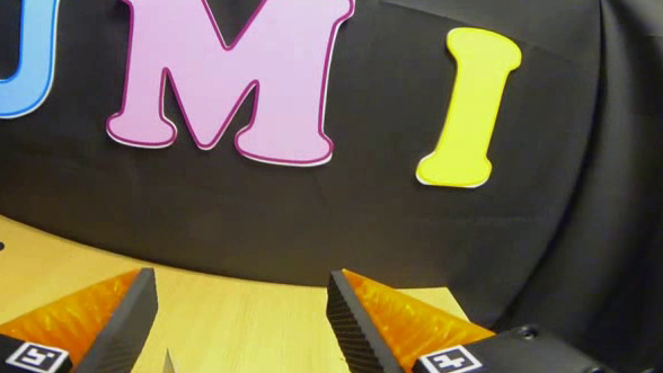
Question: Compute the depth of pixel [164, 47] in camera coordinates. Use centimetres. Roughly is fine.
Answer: 45 centimetres.

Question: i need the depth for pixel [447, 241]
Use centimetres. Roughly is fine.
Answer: The depth is 70 centimetres.

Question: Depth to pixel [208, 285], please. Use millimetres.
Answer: Somewhere near 676 millimetres.

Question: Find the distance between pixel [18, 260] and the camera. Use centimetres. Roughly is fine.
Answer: I'd estimate 55 centimetres.

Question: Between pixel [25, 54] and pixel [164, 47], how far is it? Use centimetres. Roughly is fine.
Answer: Close to 27 centimetres.

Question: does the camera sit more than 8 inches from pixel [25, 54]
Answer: Yes

